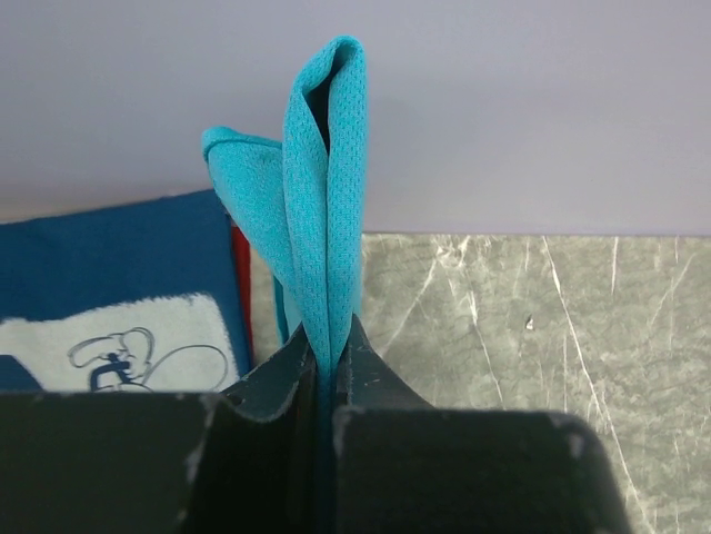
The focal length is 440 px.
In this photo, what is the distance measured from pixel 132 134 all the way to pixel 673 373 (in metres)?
0.533

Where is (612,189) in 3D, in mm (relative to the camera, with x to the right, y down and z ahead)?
(221, -68, 368)

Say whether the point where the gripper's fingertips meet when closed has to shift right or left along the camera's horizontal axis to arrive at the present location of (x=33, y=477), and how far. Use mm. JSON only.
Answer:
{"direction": "left", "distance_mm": 16}

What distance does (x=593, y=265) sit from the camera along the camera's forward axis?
0.456m

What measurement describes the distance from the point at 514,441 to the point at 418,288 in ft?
1.240

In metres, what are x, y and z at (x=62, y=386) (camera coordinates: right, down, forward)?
(-0.180, 0.072, 0.266)

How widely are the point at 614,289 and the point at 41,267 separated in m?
0.512

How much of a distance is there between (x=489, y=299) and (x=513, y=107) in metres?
0.202

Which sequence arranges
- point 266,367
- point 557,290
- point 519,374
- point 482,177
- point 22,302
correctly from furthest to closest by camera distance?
point 557,290 > point 519,374 > point 482,177 > point 22,302 > point 266,367

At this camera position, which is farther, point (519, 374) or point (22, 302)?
point (519, 374)

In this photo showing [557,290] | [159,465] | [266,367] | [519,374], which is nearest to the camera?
[159,465]

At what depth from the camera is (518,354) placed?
411 millimetres

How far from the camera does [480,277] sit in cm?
42.3

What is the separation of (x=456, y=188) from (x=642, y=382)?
0.941 feet

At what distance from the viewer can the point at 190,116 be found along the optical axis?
0.838 ft

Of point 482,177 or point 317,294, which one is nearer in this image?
point 317,294

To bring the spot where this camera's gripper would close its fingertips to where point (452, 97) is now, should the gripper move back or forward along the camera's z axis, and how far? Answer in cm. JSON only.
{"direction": "forward", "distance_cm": 10.7}

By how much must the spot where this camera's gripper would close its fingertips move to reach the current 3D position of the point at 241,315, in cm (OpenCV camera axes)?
(-7.6, 1.6, 16.8)

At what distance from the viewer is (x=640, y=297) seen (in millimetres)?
458

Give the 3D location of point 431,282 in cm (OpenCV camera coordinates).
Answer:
(7.3, 1.2, 41.1)

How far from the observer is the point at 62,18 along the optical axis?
0.203m

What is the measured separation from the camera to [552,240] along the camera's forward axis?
0.453 metres

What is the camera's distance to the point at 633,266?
1.530 feet

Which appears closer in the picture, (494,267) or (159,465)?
(159,465)

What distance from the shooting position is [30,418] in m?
0.033

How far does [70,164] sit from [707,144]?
451 mm

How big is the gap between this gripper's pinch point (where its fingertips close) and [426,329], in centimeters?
26.1
